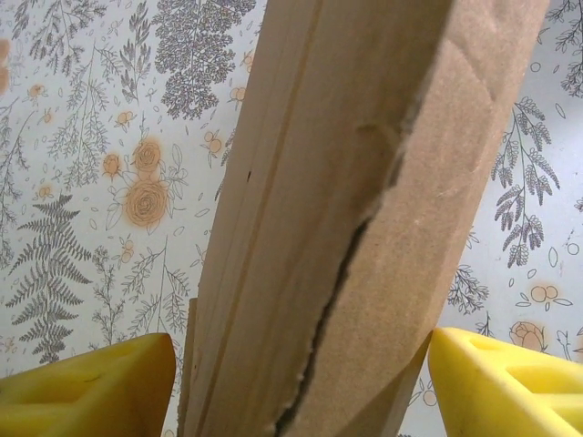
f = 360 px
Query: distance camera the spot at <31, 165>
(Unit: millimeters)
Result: Depth: 353 mm.
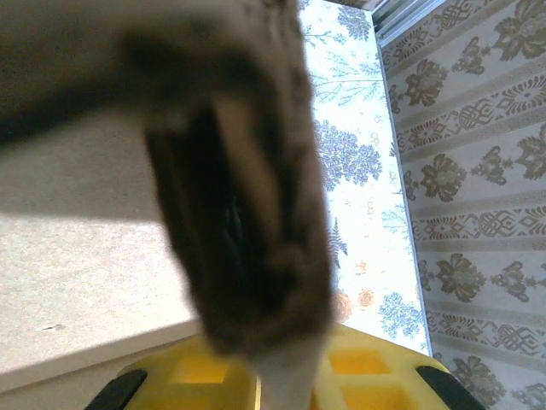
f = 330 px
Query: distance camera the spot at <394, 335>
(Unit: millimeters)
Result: Depth: 423 mm.
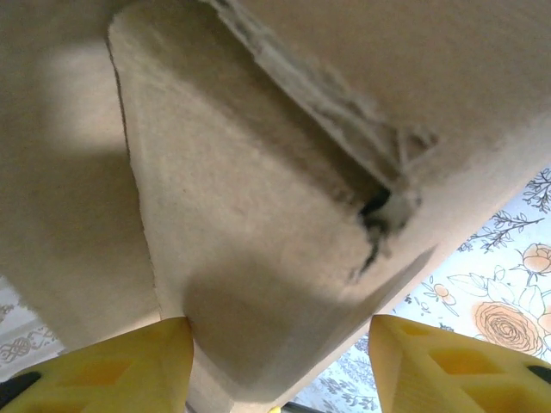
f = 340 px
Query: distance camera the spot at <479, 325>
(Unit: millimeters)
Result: Depth: 225 mm.
